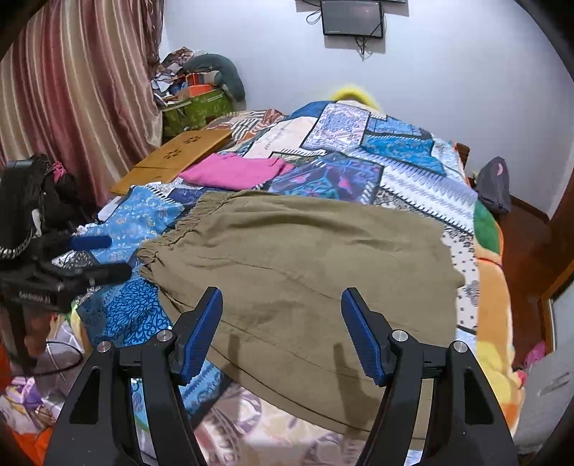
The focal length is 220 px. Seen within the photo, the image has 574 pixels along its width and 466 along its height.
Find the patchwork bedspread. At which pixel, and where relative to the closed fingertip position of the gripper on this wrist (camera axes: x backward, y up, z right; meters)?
[395,154], offset (-0.312, 0.230, 0.266)

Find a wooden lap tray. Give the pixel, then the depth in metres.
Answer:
[176,158], 0.755 metres

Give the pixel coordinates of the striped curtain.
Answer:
[72,108]

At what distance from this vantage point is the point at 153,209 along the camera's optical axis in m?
0.383

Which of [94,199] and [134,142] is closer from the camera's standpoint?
[94,199]

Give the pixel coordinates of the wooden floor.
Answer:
(524, 229)

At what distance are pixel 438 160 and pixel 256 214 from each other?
492 millimetres

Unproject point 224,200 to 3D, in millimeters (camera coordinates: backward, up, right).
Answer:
(-295, 51, -78)

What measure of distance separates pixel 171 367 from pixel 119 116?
6.213ft

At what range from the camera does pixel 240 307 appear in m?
0.164

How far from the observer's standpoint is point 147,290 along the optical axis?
198 mm

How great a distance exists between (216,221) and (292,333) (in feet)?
0.517

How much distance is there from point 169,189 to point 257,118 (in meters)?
0.820

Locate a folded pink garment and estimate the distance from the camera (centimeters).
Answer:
(233, 172), 50.2 centimeters

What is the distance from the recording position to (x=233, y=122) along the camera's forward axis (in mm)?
1031

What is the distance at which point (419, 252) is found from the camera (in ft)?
0.840

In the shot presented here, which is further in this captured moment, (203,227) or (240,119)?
(240,119)

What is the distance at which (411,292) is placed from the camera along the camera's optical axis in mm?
203

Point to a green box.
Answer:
[196,109]

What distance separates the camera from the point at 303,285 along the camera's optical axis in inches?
6.92

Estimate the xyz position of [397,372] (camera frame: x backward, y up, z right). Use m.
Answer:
(-0.052, -0.042, 0.036)

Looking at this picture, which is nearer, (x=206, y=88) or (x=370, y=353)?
(x=370, y=353)

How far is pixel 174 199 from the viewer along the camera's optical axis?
407 millimetres
